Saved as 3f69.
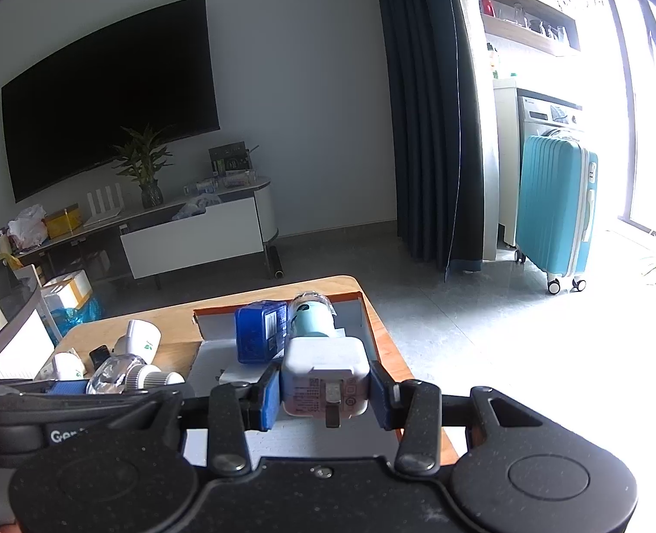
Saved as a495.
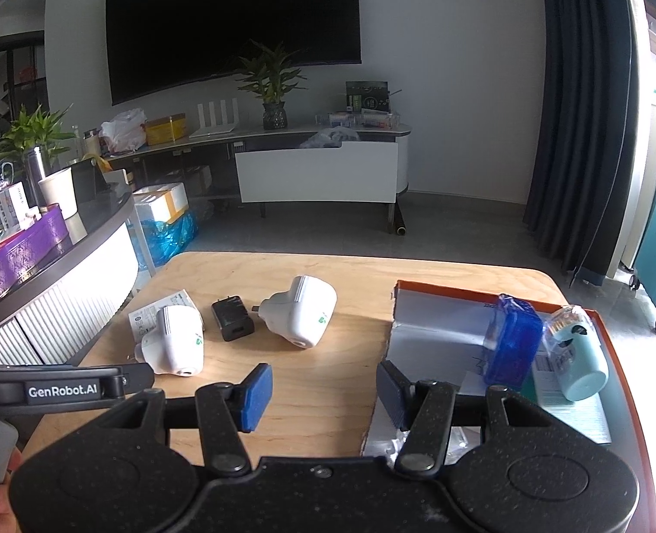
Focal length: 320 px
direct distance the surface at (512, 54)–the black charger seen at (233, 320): 62.1 inches.
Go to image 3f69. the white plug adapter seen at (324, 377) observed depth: 4.4 inches.
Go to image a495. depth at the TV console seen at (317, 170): 43.2 inches.
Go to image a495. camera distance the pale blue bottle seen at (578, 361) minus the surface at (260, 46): -34.6 inches.
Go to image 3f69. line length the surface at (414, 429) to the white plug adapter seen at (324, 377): 2.0 inches.
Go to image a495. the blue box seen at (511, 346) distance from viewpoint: 7.6 inches.
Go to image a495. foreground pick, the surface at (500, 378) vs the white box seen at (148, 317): The surface at (500, 378).
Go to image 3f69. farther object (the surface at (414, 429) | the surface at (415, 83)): The surface at (415, 83).
